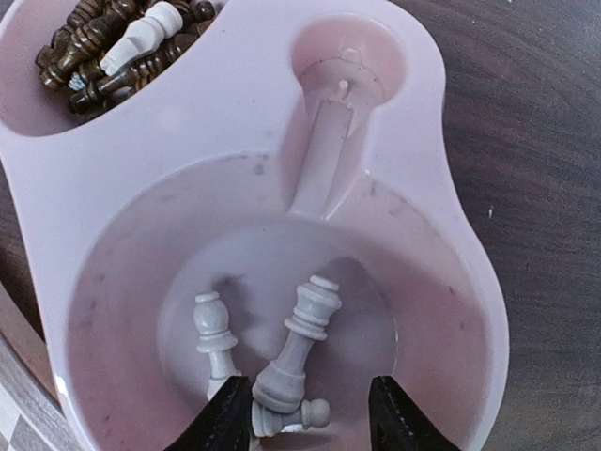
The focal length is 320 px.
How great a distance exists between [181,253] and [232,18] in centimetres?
8.4

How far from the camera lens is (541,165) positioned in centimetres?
13.5

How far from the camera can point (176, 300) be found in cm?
11.7

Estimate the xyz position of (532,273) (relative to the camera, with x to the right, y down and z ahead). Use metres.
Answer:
(0.113, 0.025, 0.129)

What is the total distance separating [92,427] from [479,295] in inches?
4.81

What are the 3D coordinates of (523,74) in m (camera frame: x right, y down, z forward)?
(0.128, -0.087, 0.142)

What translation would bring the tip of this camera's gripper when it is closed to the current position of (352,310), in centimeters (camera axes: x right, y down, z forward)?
(1.7, -2.0, 3.0)

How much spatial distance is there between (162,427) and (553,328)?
189 mm

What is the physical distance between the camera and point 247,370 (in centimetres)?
11.6

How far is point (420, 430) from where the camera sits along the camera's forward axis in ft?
0.198

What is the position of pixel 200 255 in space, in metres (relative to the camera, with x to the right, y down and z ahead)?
(-0.040, 0.012, 0.118)

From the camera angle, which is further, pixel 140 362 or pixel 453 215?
pixel 140 362

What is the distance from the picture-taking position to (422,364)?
10.6cm

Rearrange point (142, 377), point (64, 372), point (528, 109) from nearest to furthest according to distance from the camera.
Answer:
1. point (64, 372)
2. point (142, 377)
3. point (528, 109)

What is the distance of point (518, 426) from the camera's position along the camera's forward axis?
0.119m

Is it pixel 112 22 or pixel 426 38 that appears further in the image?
pixel 112 22

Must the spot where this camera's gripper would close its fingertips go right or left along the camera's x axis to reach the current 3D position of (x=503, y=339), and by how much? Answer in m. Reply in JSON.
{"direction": "right", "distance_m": 0.057}

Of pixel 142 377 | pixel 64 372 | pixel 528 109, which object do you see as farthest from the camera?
pixel 528 109

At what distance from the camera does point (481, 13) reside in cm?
14.6

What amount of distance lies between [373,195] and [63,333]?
0.324 feet

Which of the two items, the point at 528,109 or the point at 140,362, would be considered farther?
the point at 528,109

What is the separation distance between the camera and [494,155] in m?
0.135

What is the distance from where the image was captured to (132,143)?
0.258 feet

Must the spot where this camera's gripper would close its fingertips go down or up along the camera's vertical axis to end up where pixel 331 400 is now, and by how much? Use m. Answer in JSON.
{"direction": "down", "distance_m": 0.018}

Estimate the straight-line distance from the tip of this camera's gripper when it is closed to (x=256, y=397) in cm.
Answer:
1.8

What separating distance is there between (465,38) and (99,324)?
21.6 cm

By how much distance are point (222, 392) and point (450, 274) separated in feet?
0.241
